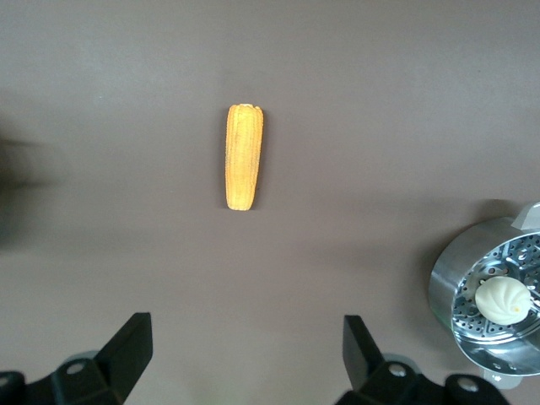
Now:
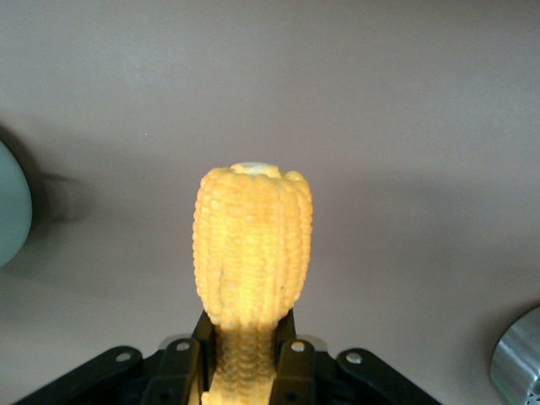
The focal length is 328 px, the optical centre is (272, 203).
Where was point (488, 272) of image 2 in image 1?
[416, 207]
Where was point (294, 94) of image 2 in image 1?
[231, 53]
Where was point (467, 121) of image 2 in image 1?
[382, 71]
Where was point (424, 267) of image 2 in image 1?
[360, 206]
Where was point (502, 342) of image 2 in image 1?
[434, 270]
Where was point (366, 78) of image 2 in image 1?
[292, 36]
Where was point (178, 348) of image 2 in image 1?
on the gripper
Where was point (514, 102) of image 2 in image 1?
[419, 52]
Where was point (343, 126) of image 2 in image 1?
[276, 80]
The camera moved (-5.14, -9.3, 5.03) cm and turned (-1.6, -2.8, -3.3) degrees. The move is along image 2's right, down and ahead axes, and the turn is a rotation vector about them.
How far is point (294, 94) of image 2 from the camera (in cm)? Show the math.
In image 1: (231, 53)
Lens distortion: small
With the camera's turn undone = (231, 53) rotated by (1.6, 2.8, 3.3) degrees = (256, 41)
Disparity in y = 41 - 94 = -53 px
Pixels from centre = 41 - 203 = -162 px
Depth = (focal length × move down - pixels from centre × move ahead) / disparity = (328 × (-9.3) - (-162) × 5.03) / (-53) = (-3050.4 - (-814.86)) / (-53) = -2235.54 / (-53) = 42.2 cm
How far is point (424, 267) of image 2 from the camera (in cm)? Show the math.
In image 1: (360, 206)
Lens distortion: small
With the camera's turn undone = (360, 206) rotated by (1.6, 2.8, 3.3) degrees = (377, 202)
Disparity in y = 202 - 267 = -65 px
Pixels from centre = 202 - 203 = -1 px
Depth = (focal length × move down - pixels from centre × move ahead) / disparity = (328 × (-9.3) - (-1) × 5.03) / (-65) = (-3050.4 - (-5.03)) / (-65) = -3045.37 / (-65) = 46.9 cm
